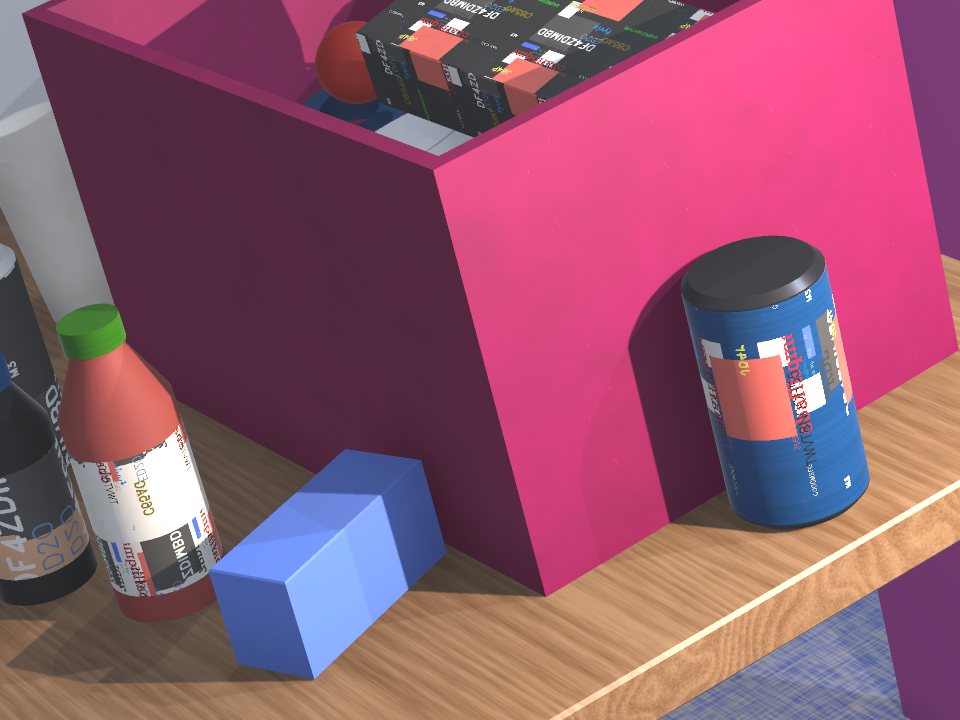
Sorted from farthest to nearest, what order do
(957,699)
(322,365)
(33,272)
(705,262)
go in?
(957,699) → (33,272) → (322,365) → (705,262)

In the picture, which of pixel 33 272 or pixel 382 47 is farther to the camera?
pixel 33 272

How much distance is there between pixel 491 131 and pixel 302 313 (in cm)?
19.6

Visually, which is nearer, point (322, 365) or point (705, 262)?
point (705, 262)

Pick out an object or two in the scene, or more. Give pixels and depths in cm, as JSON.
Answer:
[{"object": "can", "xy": [776, 381], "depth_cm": 148.6}, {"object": "block", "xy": [328, 563], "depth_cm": 150.8}]

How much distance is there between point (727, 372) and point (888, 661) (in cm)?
138.0

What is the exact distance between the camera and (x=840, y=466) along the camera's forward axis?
1.515 m

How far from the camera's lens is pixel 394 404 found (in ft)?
5.134

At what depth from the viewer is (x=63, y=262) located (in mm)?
1872

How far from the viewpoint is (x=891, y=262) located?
5.236 feet

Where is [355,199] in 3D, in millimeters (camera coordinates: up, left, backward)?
(72, 56, -1500)

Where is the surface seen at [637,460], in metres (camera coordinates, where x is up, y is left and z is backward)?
(-0.046, -0.073, -1.535)

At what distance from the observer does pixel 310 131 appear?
59.31 inches

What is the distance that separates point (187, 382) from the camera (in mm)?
1765

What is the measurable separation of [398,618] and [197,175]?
9.86 inches

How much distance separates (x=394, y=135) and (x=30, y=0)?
57.4 cm

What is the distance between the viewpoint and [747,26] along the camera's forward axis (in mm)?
1506

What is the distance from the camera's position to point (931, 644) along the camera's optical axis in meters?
2.661
